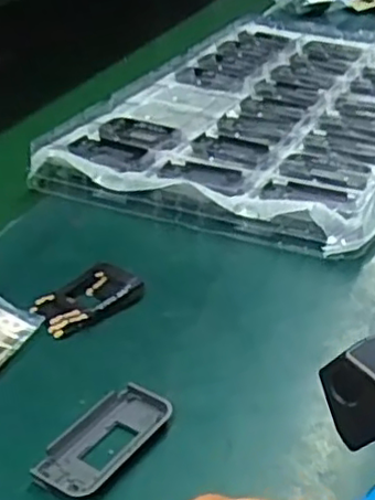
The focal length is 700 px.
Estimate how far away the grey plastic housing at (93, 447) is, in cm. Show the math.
Opposite edges: (52, 489), (151, 391)
Actual size ≈ 7.3 cm
Size in pixels = √((151 - 52)² + (489 - 391)²) = 139 px
Depth = focal length × actual size / size in pixels = 700 × 7.3 / 139 = 36.8 cm
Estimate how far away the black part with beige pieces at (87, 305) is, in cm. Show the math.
Opposite edges: (47, 332), (139, 278)
Actual size ≈ 7.1 cm
Size in pixels = √((139 - 47)² + (332 - 278)²) = 107 px
Depth = focal length × actual size / size in pixels = 700 × 7.1 / 107 = 46.4 cm
